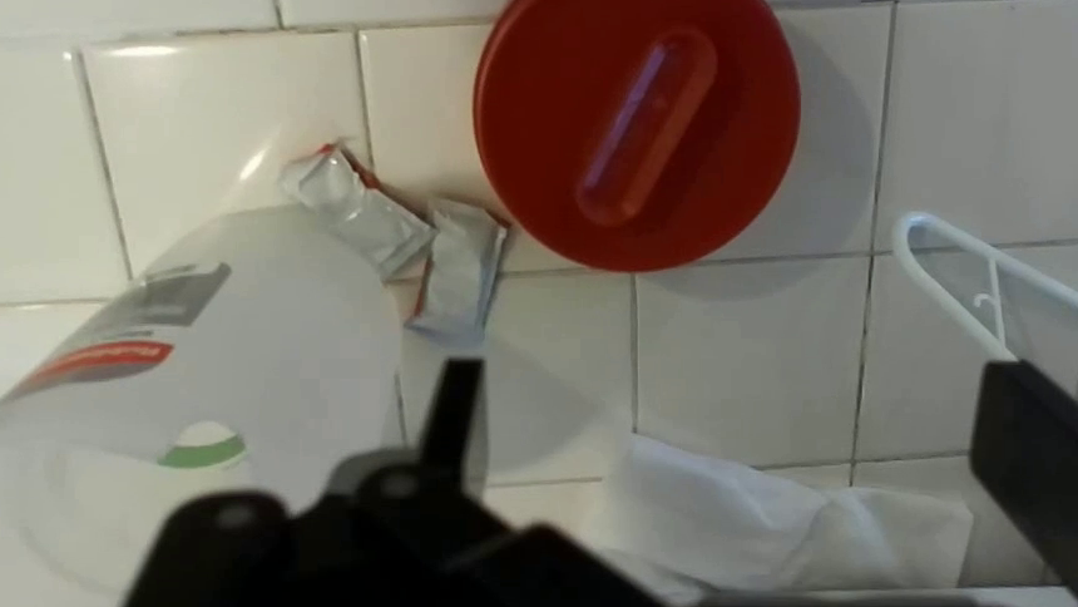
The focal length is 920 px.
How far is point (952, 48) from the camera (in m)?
0.39
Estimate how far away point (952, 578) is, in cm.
47.6
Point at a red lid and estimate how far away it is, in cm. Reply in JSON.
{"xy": [636, 104], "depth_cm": 32.1}
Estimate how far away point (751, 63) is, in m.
0.32
